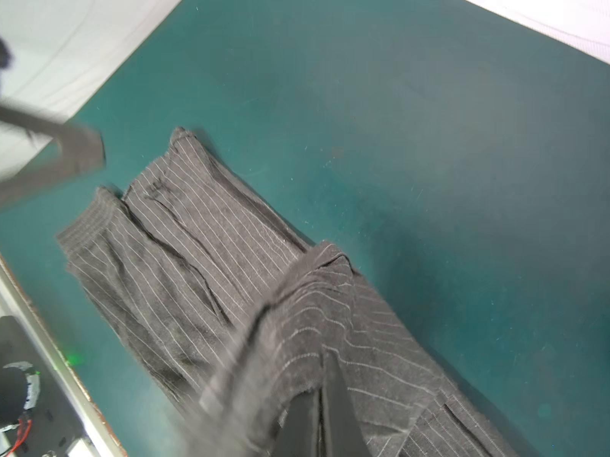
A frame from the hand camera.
how far away is the surface at (253, 258) from the surface at (221, 225)

0.063 m.

In this picture, how far from the camera is the surface at (209, 283)?

0.337 m.

For the surface at (29, 42) and the surface at (463, 193), how much farther from the camera is the first?

0.078 m.

I'd like the distance from the camera to the surface at (253, 258).

0.334 m.

How far off is the surface at (221, 225) from whoever took this picture?

0.351 m.

From the camera, how far is the surface at (350, 151)?

0.345 m.

Calculate the distance from the surface at (350, 151) to the surface at (209, 283).

0.249 m.

Compute the norm of the vector from the surface at (29, 42) to the surface at (136, 421).

0.516 m.

